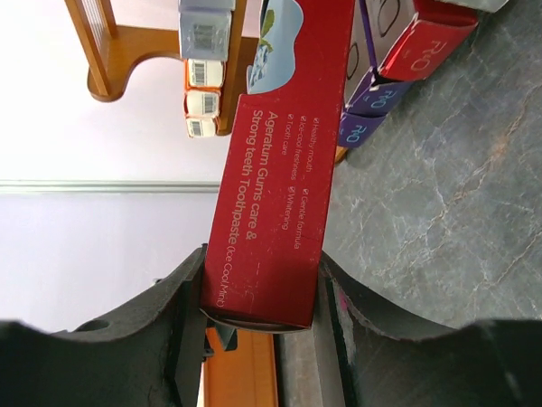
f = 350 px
Operator: Measure how far the slim red carton at (283, 168) and pixel (191, 30) are from each other. (in centimeters) No need to be exact. Tell me briefly.
Robot: The straight-line distance between the slim red carton at (283, 168) and pixel (191, 30) is 18 centimetres.
Operator: Measure how far pixel (15, 231) and pixel (481, 72) are from each other. (in centimeters) No need to be exact. Tell me briefly.
Robot: The straight-line distance between pixel (15, 231) and pixel (481, 72) is 115 centimetres.
Operator: Measure how far pixel (437, 242) and pixel (256, 194) are from each other. (in centimeters) No need to be exact. Tell me briefly.
Robot: The straight-line distance between pixel (437, 242) and pixel (256, 194) is 21 centimetres.
